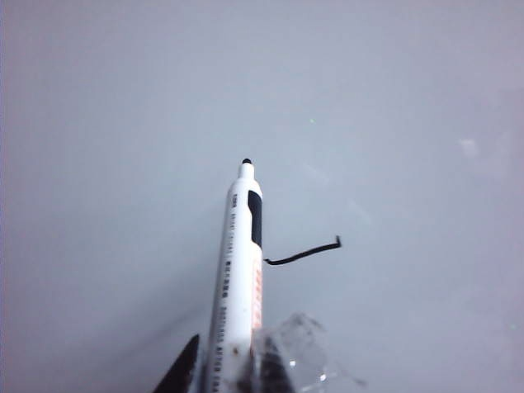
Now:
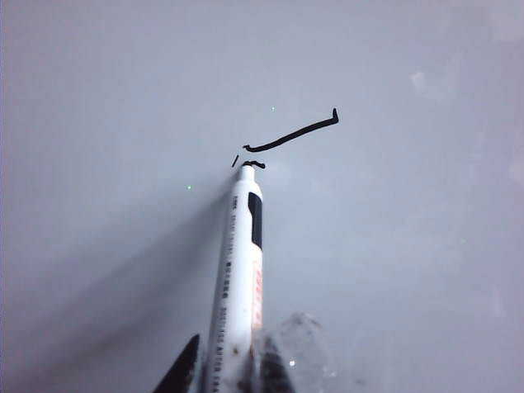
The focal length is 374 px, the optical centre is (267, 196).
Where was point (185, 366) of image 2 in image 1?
on the gripper
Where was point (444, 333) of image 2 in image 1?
out of view
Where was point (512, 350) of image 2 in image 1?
out of view
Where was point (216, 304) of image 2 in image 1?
on the gripper
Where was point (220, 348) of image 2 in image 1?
on the gripper
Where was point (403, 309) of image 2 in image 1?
out of view
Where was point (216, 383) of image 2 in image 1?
on the gripper
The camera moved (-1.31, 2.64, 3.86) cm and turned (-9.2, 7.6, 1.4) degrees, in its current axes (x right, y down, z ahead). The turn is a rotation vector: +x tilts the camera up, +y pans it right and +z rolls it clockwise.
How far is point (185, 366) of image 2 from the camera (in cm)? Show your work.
Same point in image 1: it moves with the camera, so can't triangulate
Depth ≈ 8.7 cm
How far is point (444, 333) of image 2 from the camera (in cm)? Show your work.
Same point in image 1: out of view, so can't triangulate
Depth ≈ 17.7 cm
